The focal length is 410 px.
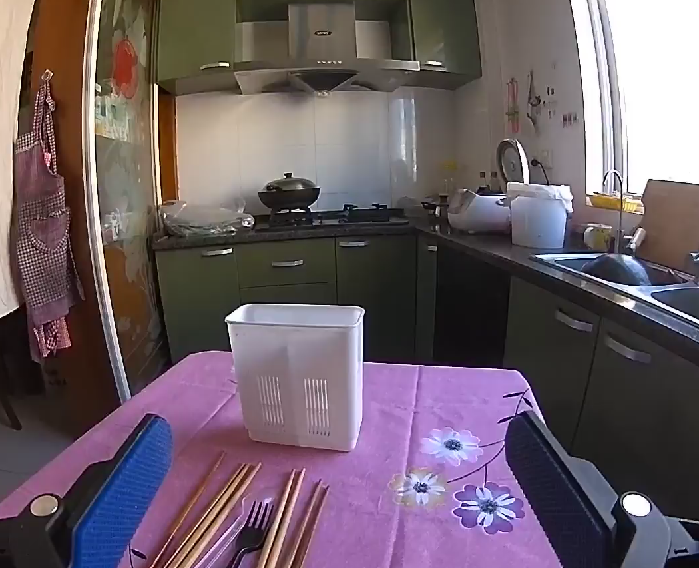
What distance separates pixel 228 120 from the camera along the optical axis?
2211mm

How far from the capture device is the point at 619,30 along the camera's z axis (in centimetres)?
117.9

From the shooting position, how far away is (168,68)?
1.74 m

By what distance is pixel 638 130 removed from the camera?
124.0 cm

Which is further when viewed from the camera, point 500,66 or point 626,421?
point 500,66

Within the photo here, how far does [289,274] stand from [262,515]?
162.5 centimetres

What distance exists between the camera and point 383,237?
1.95 meters

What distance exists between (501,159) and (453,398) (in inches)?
58.30

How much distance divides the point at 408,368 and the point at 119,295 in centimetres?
125.8

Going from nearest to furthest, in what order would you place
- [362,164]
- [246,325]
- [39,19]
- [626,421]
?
[246,325] → [626,421] → [39,19] → [362,164]

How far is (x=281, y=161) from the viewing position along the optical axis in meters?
2.31

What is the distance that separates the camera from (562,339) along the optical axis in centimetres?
87.5

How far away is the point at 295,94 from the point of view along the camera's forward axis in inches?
88.32

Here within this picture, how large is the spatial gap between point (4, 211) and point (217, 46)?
1.31m

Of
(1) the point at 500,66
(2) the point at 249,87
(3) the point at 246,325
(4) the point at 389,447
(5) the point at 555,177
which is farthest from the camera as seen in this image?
(2) the point at 249,87

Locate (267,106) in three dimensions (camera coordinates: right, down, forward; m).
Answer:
(-0.475, -1.051, 2.233)

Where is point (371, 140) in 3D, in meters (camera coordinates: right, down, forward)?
(0.135, -0.872, 2.381)

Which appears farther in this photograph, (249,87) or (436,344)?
(249,87)

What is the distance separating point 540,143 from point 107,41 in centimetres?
194.1

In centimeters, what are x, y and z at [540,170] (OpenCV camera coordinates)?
(88.9, -53.5, 171.0)

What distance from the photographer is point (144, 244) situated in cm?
173.8

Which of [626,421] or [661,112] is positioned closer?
[626,421]

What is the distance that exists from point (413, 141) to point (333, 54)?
76.3cm
